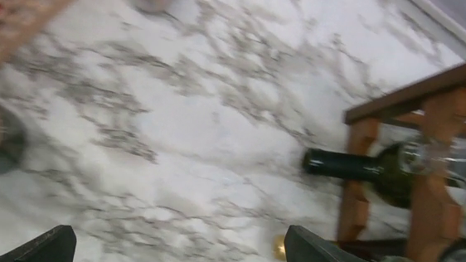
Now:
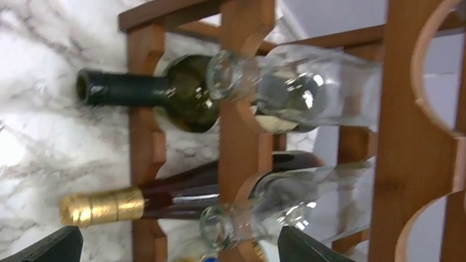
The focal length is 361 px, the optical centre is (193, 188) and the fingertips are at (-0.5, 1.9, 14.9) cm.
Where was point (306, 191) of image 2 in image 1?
out of view
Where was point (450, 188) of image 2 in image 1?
out of view
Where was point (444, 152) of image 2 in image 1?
out of view
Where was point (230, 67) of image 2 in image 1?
[418, 147]
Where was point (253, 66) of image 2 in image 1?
[445, 148]
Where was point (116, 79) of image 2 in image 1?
[333, 156]
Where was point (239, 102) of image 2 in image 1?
[430, 177]
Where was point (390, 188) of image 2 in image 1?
out of view
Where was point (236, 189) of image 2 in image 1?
[420, 250]
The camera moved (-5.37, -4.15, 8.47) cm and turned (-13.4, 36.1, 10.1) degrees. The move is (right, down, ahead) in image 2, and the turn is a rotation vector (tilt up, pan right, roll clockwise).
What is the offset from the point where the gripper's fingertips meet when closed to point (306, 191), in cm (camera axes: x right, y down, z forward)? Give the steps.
Match in image 1: out of view, so can't triangulate
Estimated depth ≈ 26.7 cm
Right of the camera = (x − centre x) × depth ÷ focal length = (306 − 193) × 26.7 ÷ 361 = 8.4 cm
Down from the camera = (y − centre y) × depth ÷ focal length = (191 − 188) × 26.7 ÷ 361 = 0.2 cm
Offset = (right, down, depth) − fingertips = (8.4, 0.2, 26.7) − (-0.5, 1.9, 14.9) = (8.9, -1.7, 11.8) cm
Between the fingers? no
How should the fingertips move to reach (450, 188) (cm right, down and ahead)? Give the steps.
Match in image 1: out of view, so can't triangulate
Estimated depth ≈ 16.6 cm
Right of the camera ≈ 12.0 cm
Down from the camera ≈ 0.0 cm
Offset = (right, down, depth) − fingertips = (12.0, 0.0, 16.6) − (-0.5, 1.9, 14.9) = (12.5, -1.9, 1.7) cm
Between the fingers? no
